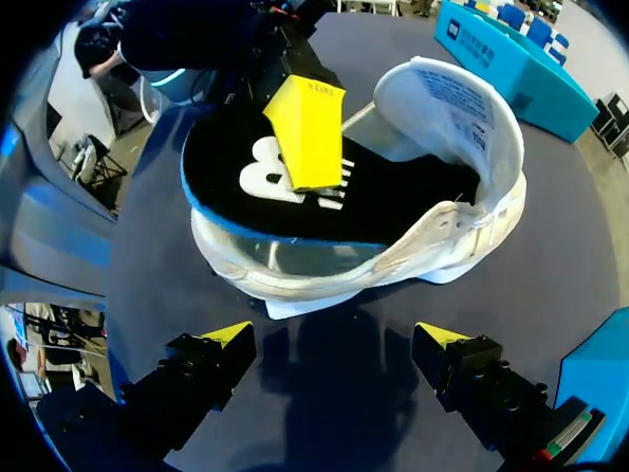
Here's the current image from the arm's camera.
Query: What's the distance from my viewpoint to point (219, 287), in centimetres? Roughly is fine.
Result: About 20cm from the camera.
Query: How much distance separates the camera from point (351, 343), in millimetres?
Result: It's about 171mm away.
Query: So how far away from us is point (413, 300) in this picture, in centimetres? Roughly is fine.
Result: The depth is 18cm.
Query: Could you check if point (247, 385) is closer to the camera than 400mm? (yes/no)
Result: Yes
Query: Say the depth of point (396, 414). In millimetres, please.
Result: It's 141mm away.
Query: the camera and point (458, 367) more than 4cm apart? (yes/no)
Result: Yes
